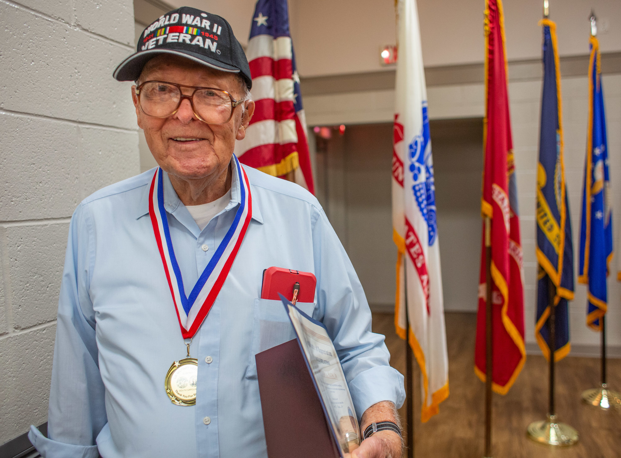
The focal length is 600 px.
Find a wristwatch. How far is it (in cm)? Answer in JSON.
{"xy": [381, 427], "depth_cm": 82.0}
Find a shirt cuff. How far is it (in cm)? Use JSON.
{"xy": [377, 388], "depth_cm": 86.2}
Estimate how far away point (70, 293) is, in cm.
89.0
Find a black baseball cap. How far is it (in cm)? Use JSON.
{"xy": [188, 43], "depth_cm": 82.6}
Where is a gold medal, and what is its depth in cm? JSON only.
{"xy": [182, 381], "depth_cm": 82.8}
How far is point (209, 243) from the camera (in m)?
0.896
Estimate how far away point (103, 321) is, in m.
0.852
